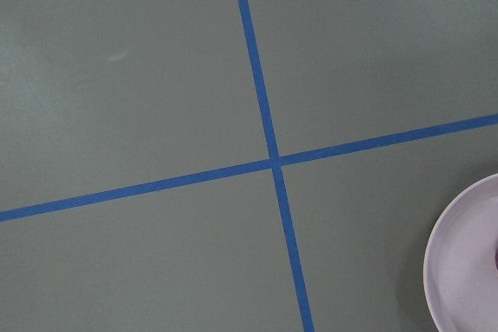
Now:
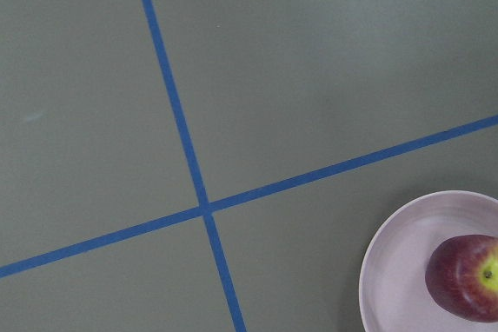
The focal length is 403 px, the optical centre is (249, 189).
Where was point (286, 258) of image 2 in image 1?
[351, 219]
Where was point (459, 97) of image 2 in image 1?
out of view
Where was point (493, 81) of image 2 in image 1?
out of view
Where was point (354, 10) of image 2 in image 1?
out of view
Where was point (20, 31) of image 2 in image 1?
out of view
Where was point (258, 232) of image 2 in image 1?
[326, 190]
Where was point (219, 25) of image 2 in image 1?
out of view
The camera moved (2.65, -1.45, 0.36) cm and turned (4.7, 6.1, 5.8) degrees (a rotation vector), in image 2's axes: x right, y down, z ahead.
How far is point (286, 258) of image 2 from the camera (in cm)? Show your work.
Match in image 1: (351, 219)
Lens distortion: small
With the camera's turn undone = (351, 219) rotated by (-4.7, -6.1, -5.8) degrees = (311, 243)
Shift in x = 311 - 286 = 25 px
Pixels from centre = 311 - 249 = 62 px
Depth = (focal length * move right - pixels from centre * move ahead) / shift = (403 * 2.65 - 62 * 0.36) / 25 = (1067.95 - 22.32) / 25 = 1045.63 / 25 = 41.8 cm
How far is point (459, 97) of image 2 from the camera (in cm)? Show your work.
Match in image 1: out of view, so can't triangulate
Estimated depth ~ 46.9 cm
